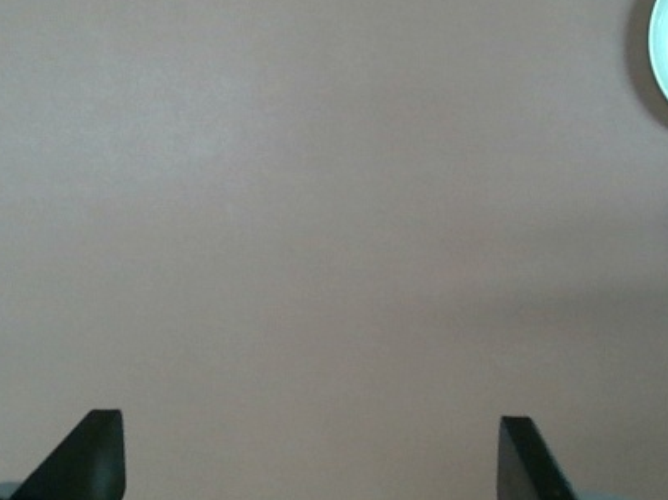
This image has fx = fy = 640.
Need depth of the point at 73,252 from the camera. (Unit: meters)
About 0.662 meters.
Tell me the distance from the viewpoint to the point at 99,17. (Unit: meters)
About 0.627 meters.
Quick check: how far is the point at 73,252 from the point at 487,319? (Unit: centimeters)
roughly 43.0 centimeters
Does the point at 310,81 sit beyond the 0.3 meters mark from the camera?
yes
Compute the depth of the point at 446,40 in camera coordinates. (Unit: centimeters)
It's about 61.7 centimeters away.
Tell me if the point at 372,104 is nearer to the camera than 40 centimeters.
no
